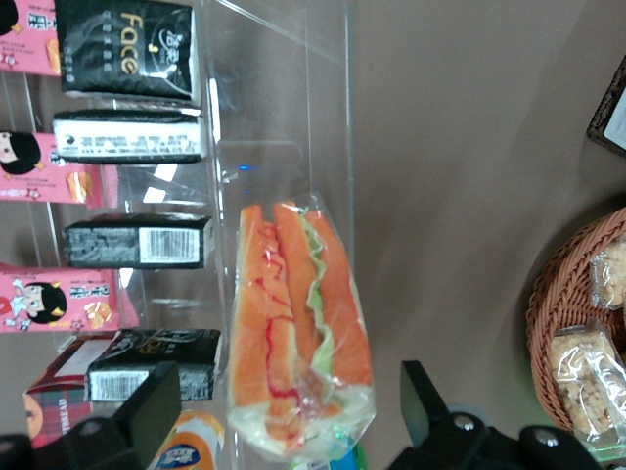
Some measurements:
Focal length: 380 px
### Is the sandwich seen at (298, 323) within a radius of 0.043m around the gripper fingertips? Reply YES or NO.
YES.

